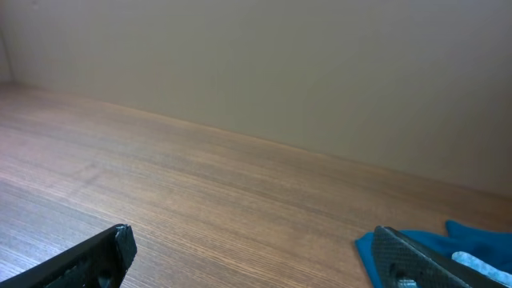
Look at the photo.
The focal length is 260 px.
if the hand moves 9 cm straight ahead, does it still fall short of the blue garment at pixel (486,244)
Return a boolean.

true

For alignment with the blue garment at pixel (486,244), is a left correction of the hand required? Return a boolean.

false

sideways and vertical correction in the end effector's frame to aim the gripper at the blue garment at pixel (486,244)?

33.3 cm right, 21.5 cm down

